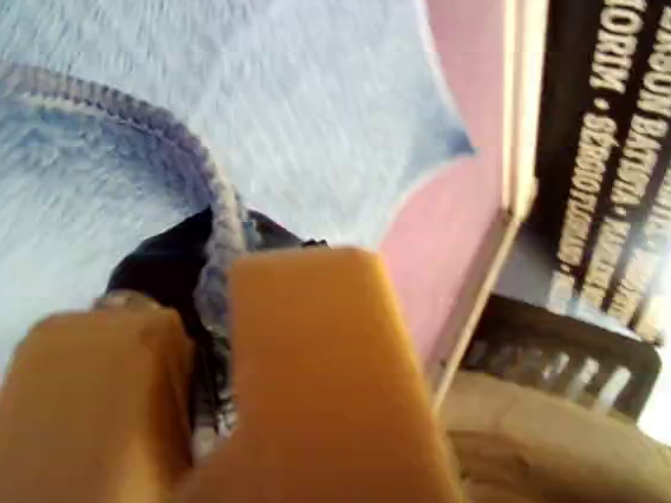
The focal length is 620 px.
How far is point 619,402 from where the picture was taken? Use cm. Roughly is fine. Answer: ~104 centimeters
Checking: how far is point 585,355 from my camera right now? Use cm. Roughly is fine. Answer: ~101 centimeters
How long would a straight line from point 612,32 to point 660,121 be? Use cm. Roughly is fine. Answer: ~11 centimeters
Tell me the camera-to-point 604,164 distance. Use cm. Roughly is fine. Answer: ~67 centimeters
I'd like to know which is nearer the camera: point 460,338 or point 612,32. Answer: point 612,32
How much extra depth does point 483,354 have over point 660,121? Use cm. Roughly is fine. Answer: ~44 centimeters
